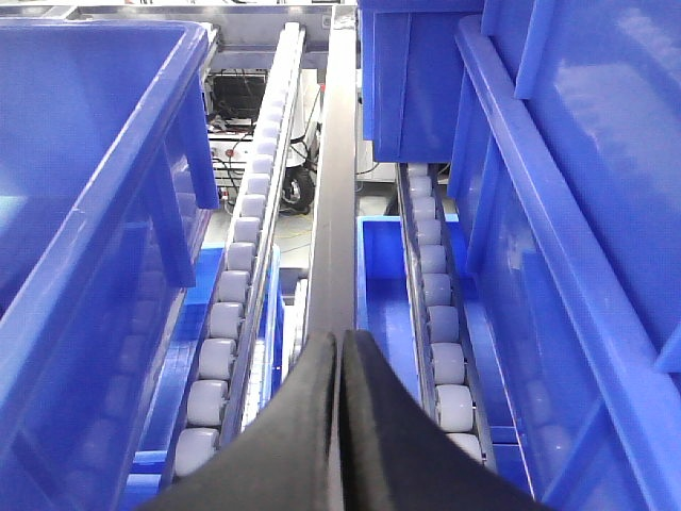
Figure out whether the surface at (x=281, y=392) or the steel rail at pixel (x=335, y=192) is nearer the camera. Answer: The surface at (x=281, y=392).
Please tell me the depth of the surface at (x=102, y=472) as seen from the camera. Answer: 28.2 cm.
Tell me how much more distant the surface at (x=112, y=366) is than the surface at (x=619, y=82). Answer: 7.7 cm.
Which has the larger depth value, the surface at (x=522, y=377) or the surface at (x=30, y=442)? Answer: The surface at (x=522, y=377).
Let me know the depth of the surface at (x=53, y=395). Answer: 23.2 cm.
